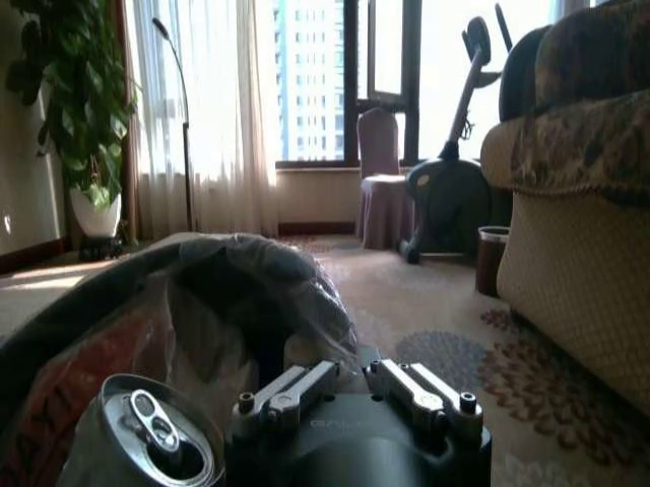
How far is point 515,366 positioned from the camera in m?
1.145

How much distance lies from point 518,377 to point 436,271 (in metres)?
1.043

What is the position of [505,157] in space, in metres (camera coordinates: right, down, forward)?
(0.681, -0.265, 1.265)

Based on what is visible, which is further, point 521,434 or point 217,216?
point 217,216

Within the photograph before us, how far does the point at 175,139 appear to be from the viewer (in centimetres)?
304.0

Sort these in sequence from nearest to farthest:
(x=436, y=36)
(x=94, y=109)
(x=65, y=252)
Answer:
(x=94, y=109)
(x=65, y=252)
(x=436, y=36)

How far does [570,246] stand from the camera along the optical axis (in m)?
1.091

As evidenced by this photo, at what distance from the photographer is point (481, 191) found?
7.690ft

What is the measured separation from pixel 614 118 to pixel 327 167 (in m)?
2.469

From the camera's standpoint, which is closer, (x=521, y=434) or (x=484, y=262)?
(x=521, y=434)

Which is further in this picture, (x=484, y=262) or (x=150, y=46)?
(x=150, y=46)

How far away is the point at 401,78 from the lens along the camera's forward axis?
10.387 ft

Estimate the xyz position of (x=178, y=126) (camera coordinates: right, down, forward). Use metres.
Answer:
(-1.382, -0.851, 3.028)

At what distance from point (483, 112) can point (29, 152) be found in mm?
3735

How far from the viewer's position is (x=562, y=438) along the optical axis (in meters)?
0.854

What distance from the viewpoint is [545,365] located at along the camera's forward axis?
115.1 centimetres

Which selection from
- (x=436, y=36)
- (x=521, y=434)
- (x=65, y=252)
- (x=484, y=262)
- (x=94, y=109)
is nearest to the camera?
(x=521, y=434)

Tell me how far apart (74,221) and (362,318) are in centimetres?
261.7

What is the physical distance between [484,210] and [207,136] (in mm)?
2392

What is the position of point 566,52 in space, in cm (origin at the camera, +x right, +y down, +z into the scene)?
(83.1, -51.7, 114.6)

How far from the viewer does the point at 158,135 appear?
9.948ft

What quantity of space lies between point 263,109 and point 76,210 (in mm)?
1566

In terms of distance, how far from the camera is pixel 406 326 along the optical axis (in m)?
1.429
